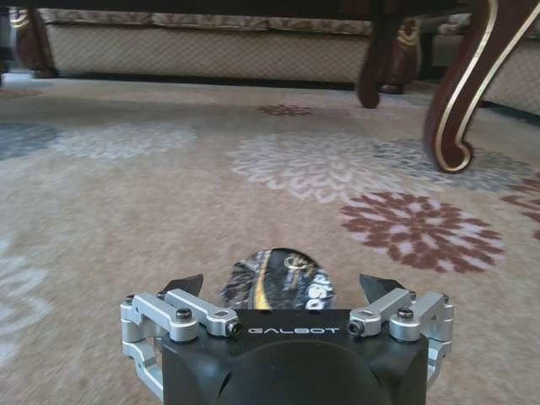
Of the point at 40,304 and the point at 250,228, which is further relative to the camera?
the point at 250,228

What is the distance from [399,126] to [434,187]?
1.621 feet

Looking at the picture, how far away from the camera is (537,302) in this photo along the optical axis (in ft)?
1.09

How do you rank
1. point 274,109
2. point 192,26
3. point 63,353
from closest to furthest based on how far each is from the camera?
point 63,353 → point 274,109 → point 192,26

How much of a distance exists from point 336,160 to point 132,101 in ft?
2.94

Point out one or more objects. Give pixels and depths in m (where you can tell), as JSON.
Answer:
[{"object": "curved table leg", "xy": [460, 101], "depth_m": 0.605}, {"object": "trash", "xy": [274, 272]}]

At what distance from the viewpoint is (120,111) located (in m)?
1.06

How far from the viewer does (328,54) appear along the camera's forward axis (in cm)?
160.1

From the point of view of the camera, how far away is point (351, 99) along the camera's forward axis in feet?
4.81

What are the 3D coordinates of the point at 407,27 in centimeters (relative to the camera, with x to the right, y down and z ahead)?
(67.4, -84.8, 154.8)

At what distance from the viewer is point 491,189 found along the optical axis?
1.935 ft

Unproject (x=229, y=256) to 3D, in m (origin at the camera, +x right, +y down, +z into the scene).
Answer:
(-0.041, 0.059, 0.385)

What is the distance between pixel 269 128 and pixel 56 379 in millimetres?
790

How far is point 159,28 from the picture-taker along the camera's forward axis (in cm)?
159.3

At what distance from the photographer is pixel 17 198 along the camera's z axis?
50.0cm

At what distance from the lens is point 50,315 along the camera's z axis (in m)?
0.30

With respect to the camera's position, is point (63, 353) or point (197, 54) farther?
point (197, 54)

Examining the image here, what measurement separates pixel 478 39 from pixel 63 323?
2.368 ft
